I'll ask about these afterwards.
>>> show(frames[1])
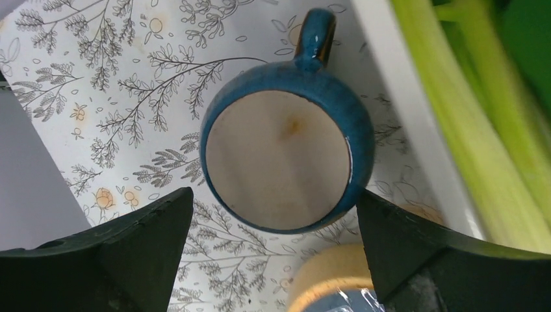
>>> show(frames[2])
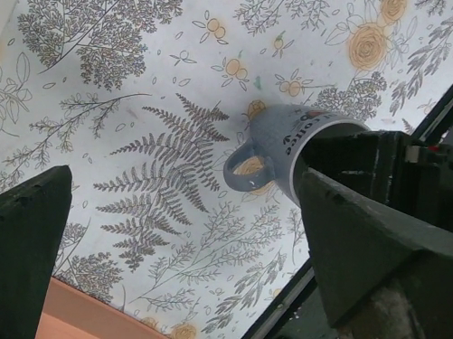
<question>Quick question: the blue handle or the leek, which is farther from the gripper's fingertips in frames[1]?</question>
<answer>The leek</answer>
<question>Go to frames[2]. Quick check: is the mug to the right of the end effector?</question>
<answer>Yes</answer>
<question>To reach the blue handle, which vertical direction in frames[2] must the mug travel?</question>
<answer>Down</answer>
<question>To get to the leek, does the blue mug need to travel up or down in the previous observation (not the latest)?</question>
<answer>Down</answer>
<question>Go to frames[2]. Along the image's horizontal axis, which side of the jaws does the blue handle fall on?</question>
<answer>Right</answer>
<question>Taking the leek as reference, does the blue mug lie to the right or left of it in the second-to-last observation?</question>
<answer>Left</answer>
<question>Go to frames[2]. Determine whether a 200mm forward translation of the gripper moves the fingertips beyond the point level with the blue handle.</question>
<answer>Yes</answer>
